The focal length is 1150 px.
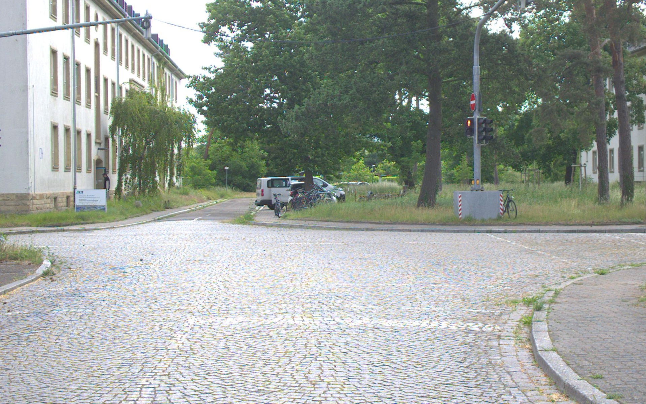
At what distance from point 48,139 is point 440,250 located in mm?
29077

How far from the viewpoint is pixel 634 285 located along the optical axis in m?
16.2

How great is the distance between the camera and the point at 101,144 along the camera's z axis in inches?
2491

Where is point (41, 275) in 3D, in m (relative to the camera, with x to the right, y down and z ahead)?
(-4.56, 1.26, 18.82)

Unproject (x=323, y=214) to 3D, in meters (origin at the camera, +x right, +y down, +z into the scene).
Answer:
(0.09, 0.63, 43.69)

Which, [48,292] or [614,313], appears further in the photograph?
[48,292]

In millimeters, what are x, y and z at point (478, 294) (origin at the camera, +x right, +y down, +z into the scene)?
(2174, 1320, 15872)

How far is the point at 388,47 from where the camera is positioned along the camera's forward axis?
133ft

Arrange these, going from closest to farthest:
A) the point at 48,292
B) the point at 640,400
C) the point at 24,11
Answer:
the point at 640,400, the point at 48,292, the point at 24,11

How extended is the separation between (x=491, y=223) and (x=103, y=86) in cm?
3340

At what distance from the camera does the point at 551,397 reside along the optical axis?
8491mm

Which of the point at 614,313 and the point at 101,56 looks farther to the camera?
the point at 101,56

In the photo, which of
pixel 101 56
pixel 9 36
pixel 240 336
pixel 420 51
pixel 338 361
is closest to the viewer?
pixel 338 361

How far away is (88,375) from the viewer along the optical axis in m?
9.22

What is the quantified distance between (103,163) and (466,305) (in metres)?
51.2

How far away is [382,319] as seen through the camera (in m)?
13.0

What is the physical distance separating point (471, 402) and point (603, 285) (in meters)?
8.67

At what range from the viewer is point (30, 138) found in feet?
159

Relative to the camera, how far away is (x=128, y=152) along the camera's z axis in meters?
72.6

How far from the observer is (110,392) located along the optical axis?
8444mm

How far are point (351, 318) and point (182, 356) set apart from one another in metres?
3.20

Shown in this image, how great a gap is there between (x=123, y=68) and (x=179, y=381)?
63.9 metres

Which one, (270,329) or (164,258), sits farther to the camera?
(164,258)
